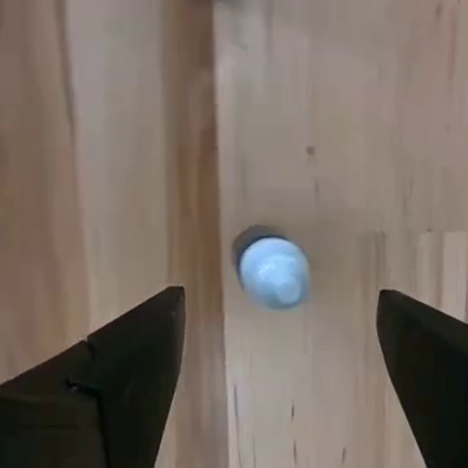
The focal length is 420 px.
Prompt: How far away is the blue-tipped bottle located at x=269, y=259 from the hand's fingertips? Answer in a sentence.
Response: From the fingertips, the distance to the blue-tipped bottle located at x=269, y=259 comes to 1.5 cm.

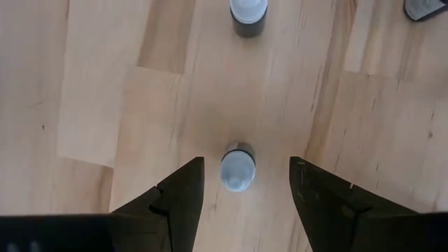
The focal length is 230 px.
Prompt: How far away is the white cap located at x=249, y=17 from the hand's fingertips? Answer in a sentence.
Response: From the fingertips, the distance to the white cap located at x=249, y=17 comes to 7.1 cm.

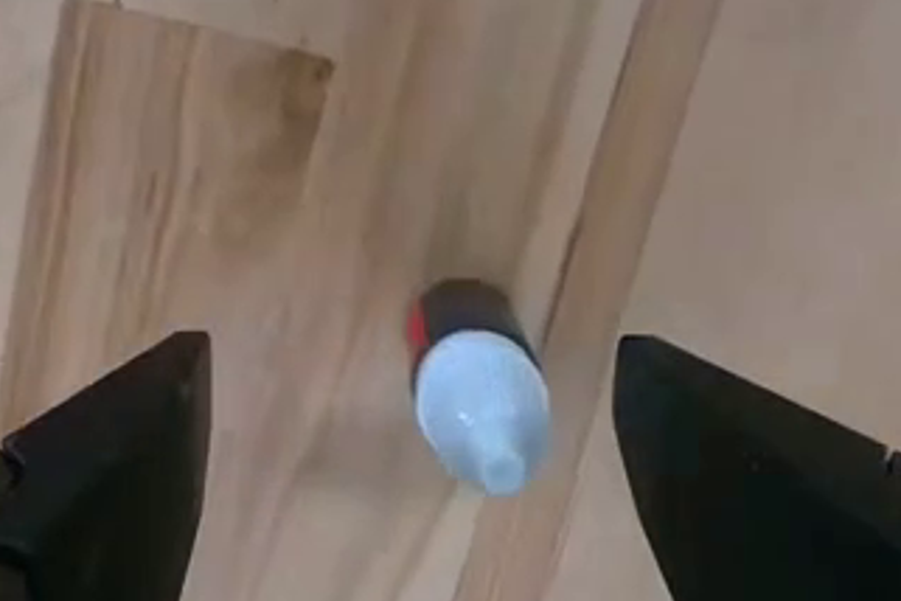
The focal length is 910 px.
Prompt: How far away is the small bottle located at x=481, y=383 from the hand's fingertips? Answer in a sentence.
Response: From the fingertips, the distance to the small bottle located at x=481, y=383 comes to 1.2 cm.

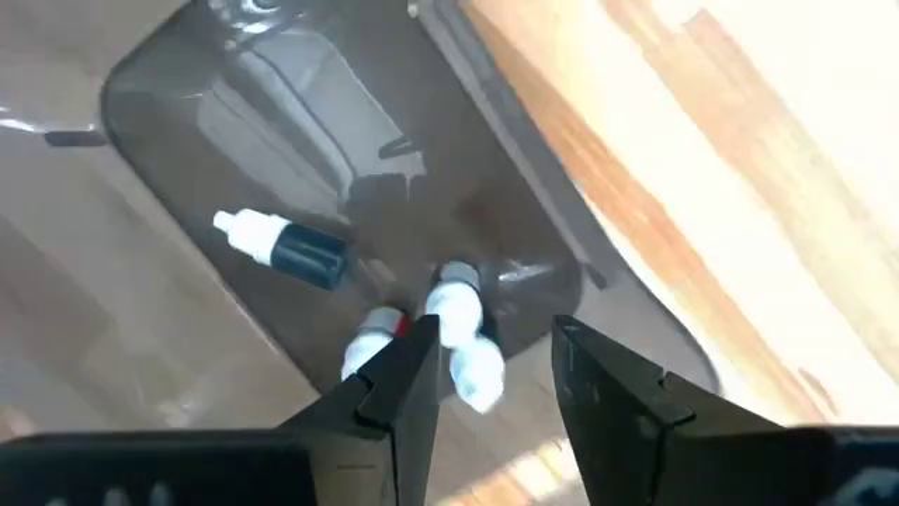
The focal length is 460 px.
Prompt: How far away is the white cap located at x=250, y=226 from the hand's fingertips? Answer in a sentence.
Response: From the fingertips, the distance to the white cap located at x=250, y=226 comes to 10.0 cm.

